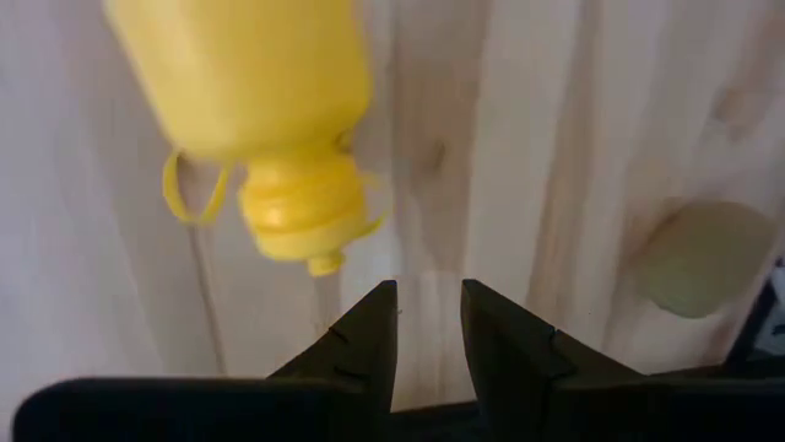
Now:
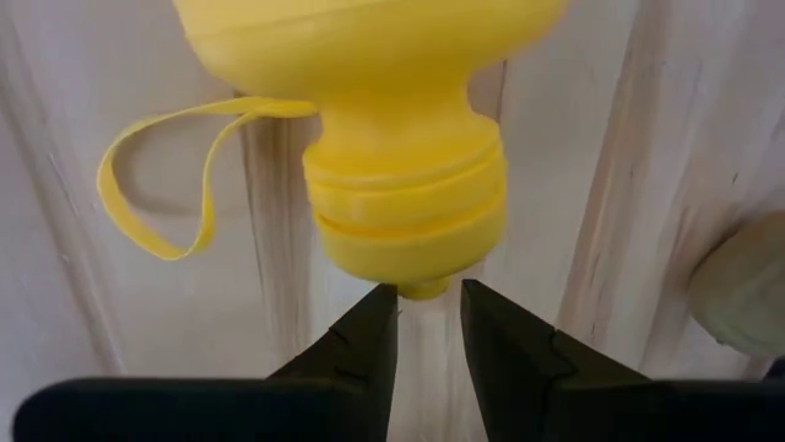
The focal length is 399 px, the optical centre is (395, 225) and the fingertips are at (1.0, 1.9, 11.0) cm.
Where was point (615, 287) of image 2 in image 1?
[575, 265]
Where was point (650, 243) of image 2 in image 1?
[602, 228]
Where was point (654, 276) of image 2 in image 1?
[609, 255]
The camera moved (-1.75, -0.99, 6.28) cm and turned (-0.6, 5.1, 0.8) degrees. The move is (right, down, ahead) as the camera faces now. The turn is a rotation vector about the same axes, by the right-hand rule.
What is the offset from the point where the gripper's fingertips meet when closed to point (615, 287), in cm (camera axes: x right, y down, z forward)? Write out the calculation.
Match in image 1: (575, 265)
Lens distortion: small
Corrected for the turn = (575, 265) rotated by (0.6, -5.1, -0.8) degrees = (534, 257)
Parallax in x = 534 − 615 = -81 px
Pixels from centre = 534 − 395 = 139 px
Depth = (focal length × move right − pixels from centre × move ahead) ÷ parallax = (399 × (-1.75) − 139 × 6.28) ÷ (-81) = (-698.25 − 872.92) ÷ (-81) = -1571.17 ÷ (-81) = 19.4 cm
Right of the camera = (x − centre x) × depth ÷ focal length = (615 − 395) × 19.4 ÷ 399 = 10.7 cm
Down from the camera = (y − centre y) × depth ÷ focal length = (287 − 225) × 19.4 ÷ 399 = 3.0 cm
Offset = (right, down, depth) − fingertips = (10.7, 3.0, 19.4) − (1.0, 1.9, 11.0) = (9.7, 1.1, 8.4) cm
Would closing now pinch that exact spot? no
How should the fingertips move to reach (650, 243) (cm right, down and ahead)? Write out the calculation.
Match in image 1: (602, 228)
Lens distortion: small
Corrected for the turn = (602, 228) rotated by (0.6, -5.1, -0.8) degrees = (559, 221)
Parallax in x = 559 − 650 = -91 px
Pixels from centre = 559 − 395 = 164 px
Depth = (focal length × move right − pixels from centre × move ahead) ÷ parallax = (399 × (-1.75) − 164 × 6.28) ÷ (-91) = (-698.25 − 1029.92) ÷ (-91) = -1728.17 ÷ (-91) = 19.0 cm
Right of the camera ≈ 12.3 cm
Down from the camera ≈ 0.9 cm
Offset = (right, down, depth) − fingertips = (12.3, 0.9, 19.0) − (1.0, 1.9, 11.0) = (11.3, -1.0, 8.0) cm
Would closing now pinch that exact spot? no
